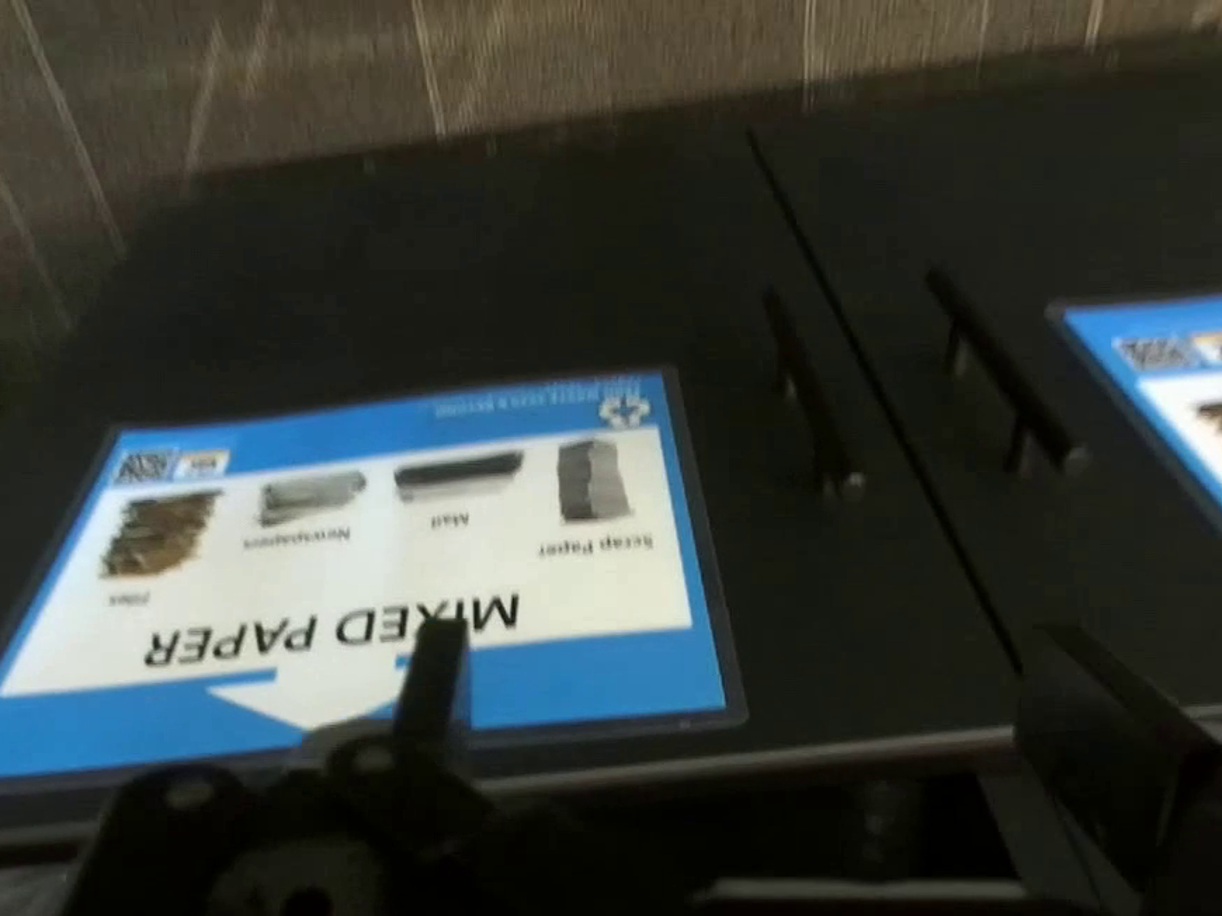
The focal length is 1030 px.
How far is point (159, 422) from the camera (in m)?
0.536
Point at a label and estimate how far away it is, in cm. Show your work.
Pixel: (284, 535)
Endpoints: (32, 601), (696, 543)
Size in the image = sqrt((696 - 32)^2 + (601 - 543)^2) = 667 px
Actual size: about 27.8 cm
Distance = focal length * actual size / size in the image = 1030 * 27.8 / 667 = 42.9 cm
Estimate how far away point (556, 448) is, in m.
0.471
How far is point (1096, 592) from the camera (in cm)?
36.5
